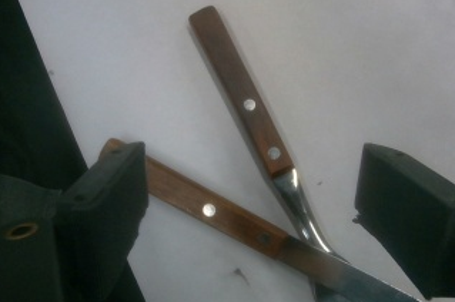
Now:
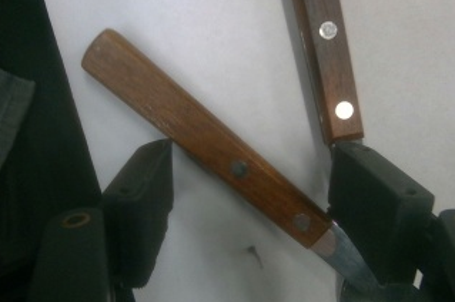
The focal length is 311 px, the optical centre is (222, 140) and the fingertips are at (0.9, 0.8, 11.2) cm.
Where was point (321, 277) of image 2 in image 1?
[298, 284]
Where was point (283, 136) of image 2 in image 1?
[241, 182]
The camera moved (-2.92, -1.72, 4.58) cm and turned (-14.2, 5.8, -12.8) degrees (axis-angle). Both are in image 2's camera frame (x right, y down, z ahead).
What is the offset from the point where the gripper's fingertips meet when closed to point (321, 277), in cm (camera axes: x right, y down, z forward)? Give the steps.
Same point in image 1: (298, 284)
Lens distortion: small
Corrected for the turn = (298, 284) rotated by (14.2, -5.8, 12.8) degrees = (238, 206)
Disparity in x = 238 − 321 = -83 px
Pixels from centre = 238 − 222 = 16 px
Depth = (focal length × move right − pixels from centre × move ahead) ÷ disparity = (311 × (-2.92) − 16 × 4.58) ÷ (-83) = (-908.12 − 73.28) ÷ (-83) = -981.4 ÷ (-83) = 11.8 cm
Right of the camera = (x − centre x) × depth ÷ focal length = (321 − 222) × 11.8 ÷ 311 = 3.8 cm
Down from the camera = (y − centre y) × depth ÷ focal length = (277 − 140) × 11.8 ÷ 311 = 5.2 cm
Offset = (right, down, depth) − fingertips = (3.8, 5.2, 11.8) − (0.9, 0.8, 11.2) = (2.9, 4.4, 0.6) cm
Between the fingers? no
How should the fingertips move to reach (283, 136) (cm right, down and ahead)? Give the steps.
Same point in image 1: (241, 182)
Lens distortion: small
Corrected for the turn = (241, 182) rotated by (14.2, -5.8, 12.8) degrees = (208, 105)
Disparity in x = 208 − 283 = -75 px
Pixels from centre = 208 − 222 = -14 px
Depth = (focal length × move right − pixels from centre × move ahead) ÷ disparity = (311 × (-2.92) − (-14) × 4.58) ÷ (-75) = (-908.12 − (-64.12)) ÷ (-75) = -844 ÷ (-75) = 11.3 cm
Right of the camera = (x − centre x) × depth ÷ focal length = (283 − 222) × 11.3 ÷ 311 = 2.2 cm
Down from the camera = (y − centre y) × depth ÷ focal length = (136 − 140) × 11.3 ÷ 311 = -0.1 cm
Offset = (right, down, depth) − fingertips = (2.2, -0.1, 11.3) − (0.9, 0.8, 11.2) = (1.3, -0.9, 0.1) cm
Between the fingers? yes
